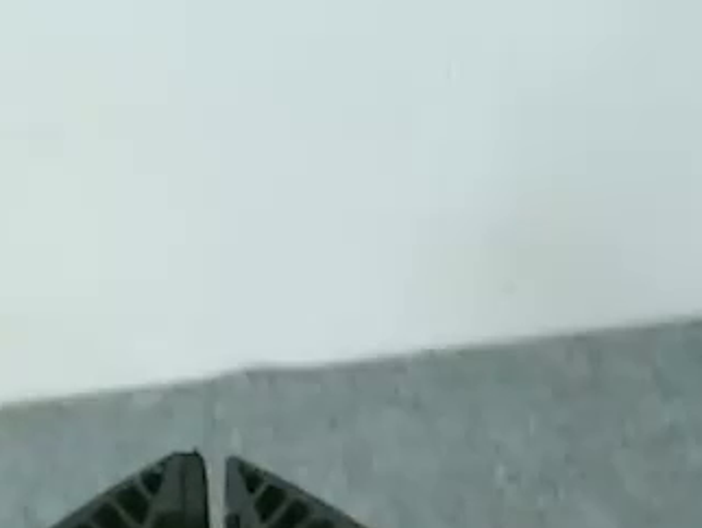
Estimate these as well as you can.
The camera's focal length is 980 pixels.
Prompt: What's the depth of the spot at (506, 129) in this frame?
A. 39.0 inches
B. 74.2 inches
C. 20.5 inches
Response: C

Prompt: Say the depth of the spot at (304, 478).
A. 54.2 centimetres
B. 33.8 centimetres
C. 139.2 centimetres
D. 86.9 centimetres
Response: A

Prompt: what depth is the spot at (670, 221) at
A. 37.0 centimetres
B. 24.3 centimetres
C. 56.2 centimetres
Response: C

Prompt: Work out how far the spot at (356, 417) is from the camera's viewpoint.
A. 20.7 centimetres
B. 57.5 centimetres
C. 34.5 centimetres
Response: B

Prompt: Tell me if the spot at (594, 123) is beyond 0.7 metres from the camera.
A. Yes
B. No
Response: B

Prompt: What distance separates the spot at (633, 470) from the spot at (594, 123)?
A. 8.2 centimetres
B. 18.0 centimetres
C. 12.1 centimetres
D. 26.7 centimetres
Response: B

